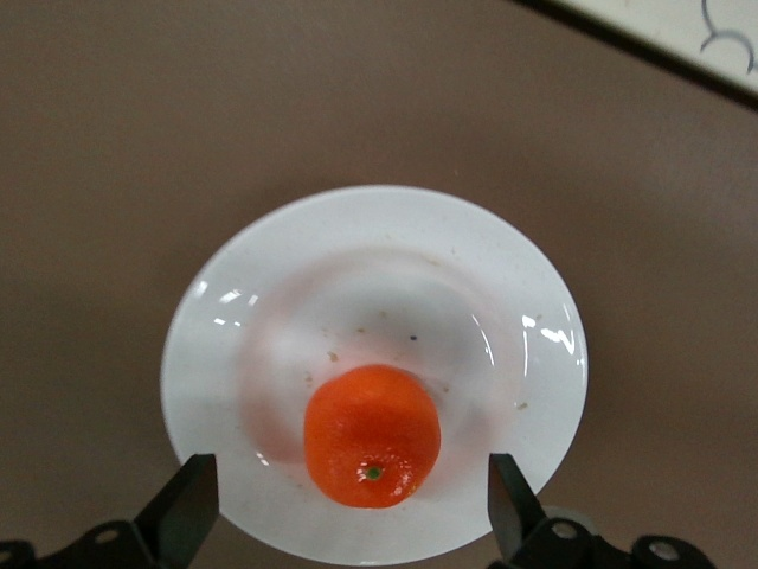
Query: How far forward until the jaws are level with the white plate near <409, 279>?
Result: About 9.3cm
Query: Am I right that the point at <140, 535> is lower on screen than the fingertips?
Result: Yes
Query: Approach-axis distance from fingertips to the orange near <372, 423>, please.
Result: About 5.5cm
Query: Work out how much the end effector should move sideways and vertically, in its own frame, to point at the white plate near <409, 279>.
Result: Right by 2.4cm, up by 6.0cm
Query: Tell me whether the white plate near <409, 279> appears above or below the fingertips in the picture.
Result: Above
